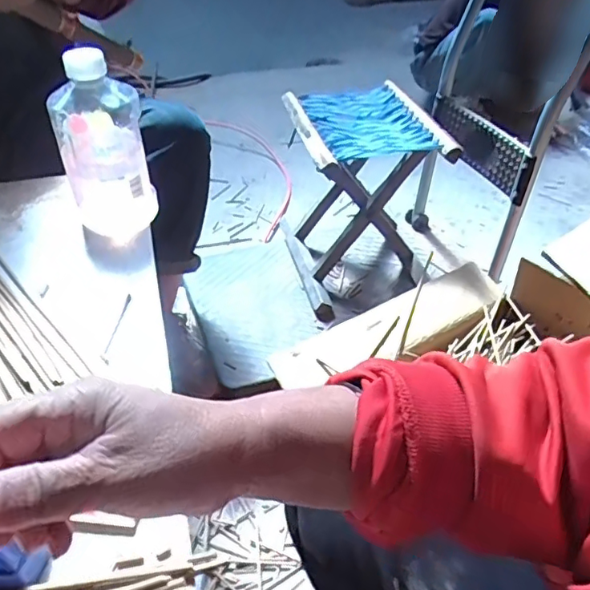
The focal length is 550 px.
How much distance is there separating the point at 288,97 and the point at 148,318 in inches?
26.32

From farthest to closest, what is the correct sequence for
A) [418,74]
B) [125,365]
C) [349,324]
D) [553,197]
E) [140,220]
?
[418,74], [553,197], [349,324], [140,220], [125,365]

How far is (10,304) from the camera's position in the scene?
1.858 ft

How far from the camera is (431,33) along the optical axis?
1.877m

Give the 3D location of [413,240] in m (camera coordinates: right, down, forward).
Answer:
(0.265, -0.121, 1.241)

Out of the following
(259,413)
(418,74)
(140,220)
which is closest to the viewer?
(259,413)

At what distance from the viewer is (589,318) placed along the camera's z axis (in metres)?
0.781

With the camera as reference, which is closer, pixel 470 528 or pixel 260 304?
pixel 470 528

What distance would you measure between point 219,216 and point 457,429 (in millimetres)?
1271

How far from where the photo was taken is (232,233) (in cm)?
142.5

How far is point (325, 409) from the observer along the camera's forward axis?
264mm

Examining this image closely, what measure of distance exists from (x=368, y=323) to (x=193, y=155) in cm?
37.9

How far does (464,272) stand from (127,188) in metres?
0.548

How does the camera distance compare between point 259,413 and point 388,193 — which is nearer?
point 259,413

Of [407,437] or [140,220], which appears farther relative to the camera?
[140,220]

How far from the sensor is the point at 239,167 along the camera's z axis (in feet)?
5.492

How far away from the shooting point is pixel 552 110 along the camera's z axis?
84.6cm

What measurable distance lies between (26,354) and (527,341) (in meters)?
0.688

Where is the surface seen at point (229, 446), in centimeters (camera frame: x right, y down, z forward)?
(-2.8, 6.4, 23.6)

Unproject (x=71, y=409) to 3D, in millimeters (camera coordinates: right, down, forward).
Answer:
(-90, 46, 224)

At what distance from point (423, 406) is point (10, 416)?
7.21 inches

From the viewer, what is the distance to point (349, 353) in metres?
0.793

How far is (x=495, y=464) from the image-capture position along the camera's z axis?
26.6cm
